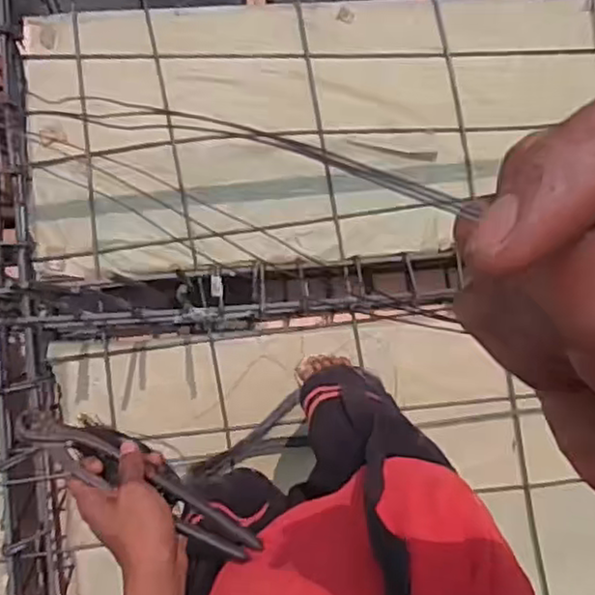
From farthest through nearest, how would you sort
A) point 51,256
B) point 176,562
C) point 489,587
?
point 51,256 > point 176,562 > point 489,587

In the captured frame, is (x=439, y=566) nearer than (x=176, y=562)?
Yes

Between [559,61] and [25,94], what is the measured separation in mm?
1062

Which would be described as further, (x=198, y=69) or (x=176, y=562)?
(x=198, y=69)

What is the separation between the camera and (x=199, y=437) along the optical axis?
129.8 centimetres

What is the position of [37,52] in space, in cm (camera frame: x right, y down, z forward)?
(-50.9, -47.8, 132.3)

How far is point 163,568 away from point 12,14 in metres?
1.169

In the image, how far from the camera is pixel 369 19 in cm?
137.7

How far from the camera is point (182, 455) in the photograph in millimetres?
1286

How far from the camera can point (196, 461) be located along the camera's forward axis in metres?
1.273

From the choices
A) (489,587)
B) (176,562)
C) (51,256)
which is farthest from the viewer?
(51,256)

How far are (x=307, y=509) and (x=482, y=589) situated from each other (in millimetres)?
164

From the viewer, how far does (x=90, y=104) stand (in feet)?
4.441

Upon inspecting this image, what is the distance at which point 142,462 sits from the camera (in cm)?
55.4

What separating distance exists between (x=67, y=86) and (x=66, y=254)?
0.336 m

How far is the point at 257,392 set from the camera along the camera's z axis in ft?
4.287

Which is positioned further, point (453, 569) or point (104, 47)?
point (104, 47)

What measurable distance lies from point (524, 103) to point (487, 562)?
116.3 cm

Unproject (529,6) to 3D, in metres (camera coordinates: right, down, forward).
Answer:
(0.456, -0.572, 1.344)

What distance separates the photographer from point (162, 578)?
1.578ft

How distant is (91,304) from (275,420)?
415 mm

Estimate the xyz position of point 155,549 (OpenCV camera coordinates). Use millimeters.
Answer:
(-101, 179, 486)

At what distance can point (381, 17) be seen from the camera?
1.364 meters
